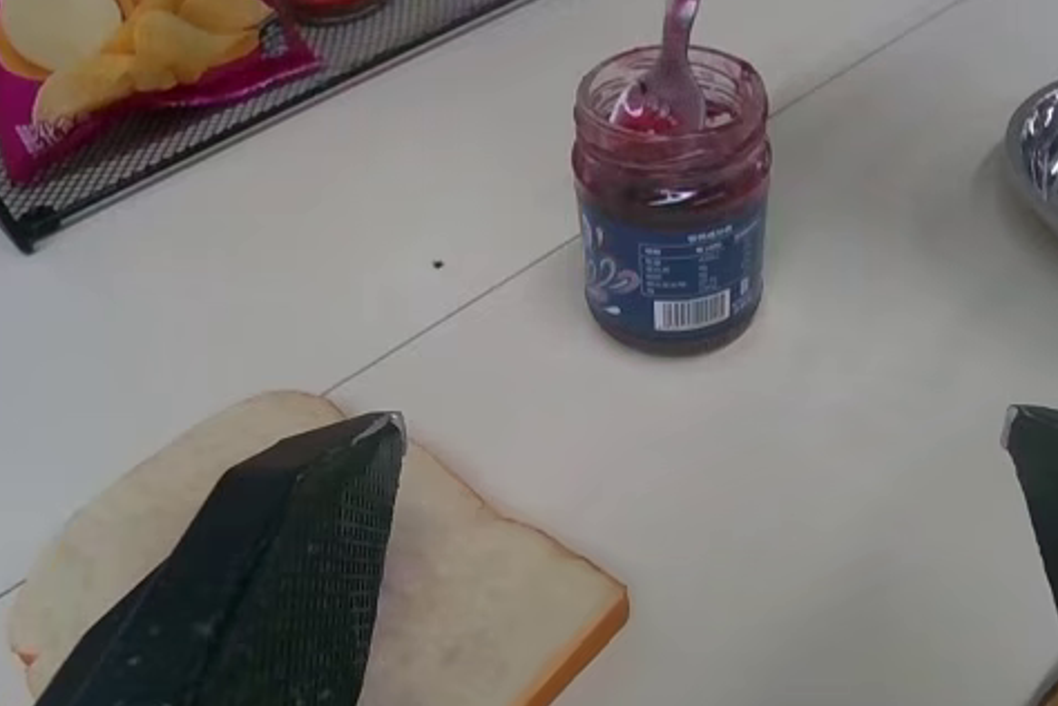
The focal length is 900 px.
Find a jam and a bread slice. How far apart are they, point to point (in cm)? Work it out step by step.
Jam: pixel (668, 199), depth: about 24.0 cm
Bread slice: pixel (494, 615), depth: about 21.3 cm
Offset across the image: about 11.2 cm
Depth offset = 24.0 - 21.3 = 2.7 cm
Distance = sqrt(offset across the image^2 + depth offset^2) = sqrt(11.2^2 + 2.7^2) = 11.5 cm
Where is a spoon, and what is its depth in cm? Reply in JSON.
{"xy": [664, 101], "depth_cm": 24.0}
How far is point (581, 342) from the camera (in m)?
0.292
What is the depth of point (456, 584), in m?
0.219
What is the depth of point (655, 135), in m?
0.234
